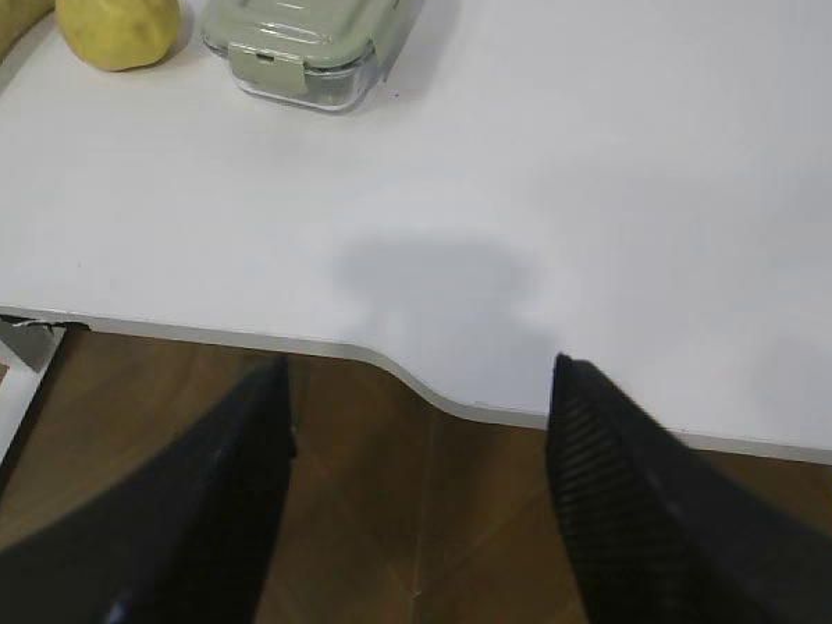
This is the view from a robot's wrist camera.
1. How far left/right must the TCP travel to sit in line with the pear seen at <117, 3>? A rough figure will do.
17 centimetres to the left
2. Would a 20 centimetres advance of the TCP along its approach vector fall short of the pear seen at <117, 3>?
Yes
3. In the wrist camera, up or down from the end effector centerline, how far is the pear seen at <117, 3>? A rough figure will do.
5 centimetres up
